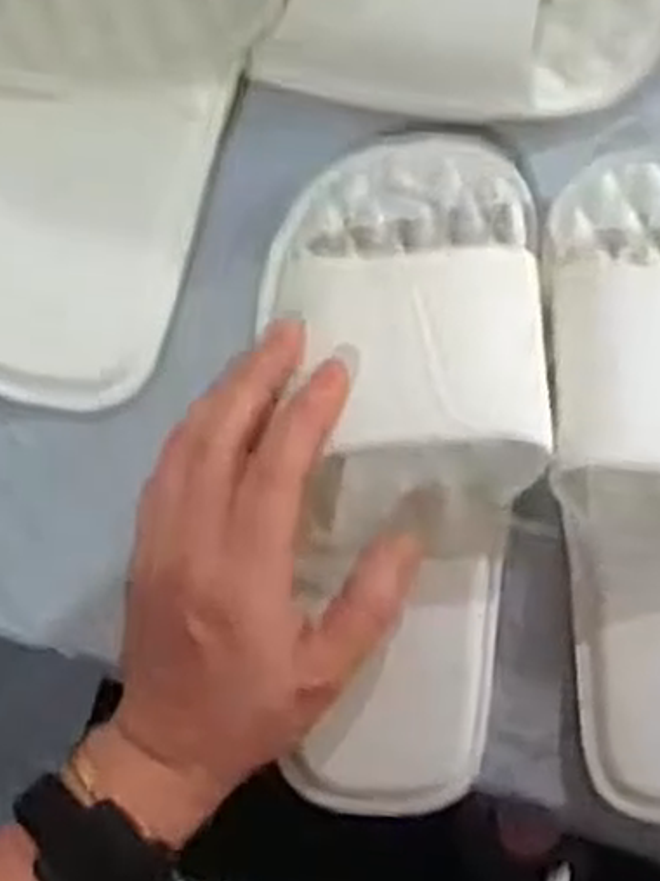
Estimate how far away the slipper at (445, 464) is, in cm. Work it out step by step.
Edge pixels: (398, 134), (437, 811)
Actual size across the line of sight ≈ 23.8 cm
Size in the image = √((437 - 398)² + (811 - 134)²) = 678 px
Focal length ≈ 1330 px
Distance = focal length × actual size / size in the image = 1330 × 23.8 / 678 = 46.7 cm
